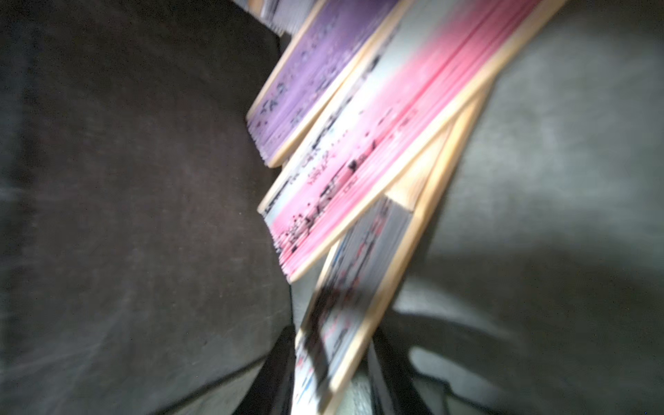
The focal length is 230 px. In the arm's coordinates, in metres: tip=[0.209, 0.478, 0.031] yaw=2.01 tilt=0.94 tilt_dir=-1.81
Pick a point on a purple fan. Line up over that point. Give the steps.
Purple fan: pixel (308, 82)
Going straight down, the gripper lands at: (331, 338)
Error right in the picture ≈ 0.001 m
Error up in the picture ≈ 0.094 m
Picture right, in the arm's axes = (cos(yaw), sin(yaw)) = (cos(2.01), sin(2.01)) = (-0.425, 0.905)
Picture up, in the arm's axes = (-sin(yaw), cos(yaw)) = (-0.905, -0.425)
Move = error right × picture right + error up × picture up = 0.001 × (-0.425, 0.905) + 0.094 × (-0.905, -0.425) = (-0.085, -0.039) m
Goal = tip + move = (0.209, 0.478) + (-0.085, -0.039) = (0.124, 0.439) m
Length of the move = √((-0.085)² + (-0.039)²) = 0.094 m
Lined up already (within 0.02 m)? 0.094 ≥ 0.02, so no
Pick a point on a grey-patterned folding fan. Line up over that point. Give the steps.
Grey-patterned folding fan: pixel (355, 298)
Going straight down, the gripper lands at: (331, 338)
Error right in the picture ≈ 0.014 m
Error up in the picture ≈ 0.018 m
Picture right, in the arm's axes = (cos(yaw), sin(yaw)) = (cos(2.01), sin(2.01)) = (-0.425, 0.905)
Picture up, in the arm's axes = (-sin(yaw), cos(yaw)) = (-0.905, -0.425)
Move = error right × picture right + error up × picture up = 0.014 × (-0.425, 0.905) + 0.018 × (-0.905, -0.425) = (-0.022, 0.005) m
Goal = tip + move = (0.209, 0.478) + (-0.022, 0.005) = (0.187, 0.483) m
Length of the move = √((-0.022)² + 0.005²) = 0.023 m
Lined up already (within 0.02 m)? 0.023 ≥ 0.02, so no
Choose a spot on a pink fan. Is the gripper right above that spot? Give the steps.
Pink fan: pixel (358, 161)
Going straight down, the gripper lands at: (331, 338)
Error right in the picture ≈ 0.023 m
Error up in the picture ≈ 0.062 m
Picture right, in the arm's axes = (cos(yaw), sin(yaw)) = (cos(2.01), sin(2.01)) = (-0.425, 0.905)
Picture up, in the arm's axes = (-sin(yaw), cos(yaw)) = (-0.905, -0.425)
Move = error right × picture right + error up × picture up = 0.023 × (-0.425, 0.905) + 0.062 × (-0.905, -0.425) = (-0.066, -0.006) m
Goal = tip + move = (0.209, 0.478) + (-0.066, -0.006) = (0.143, 0.472) m
Length of the move = √((-0.066)² + (-0.006)²) = 0.066 m
Lined up (within 0.02 m)? 0.066 ≥ 0.02, so no
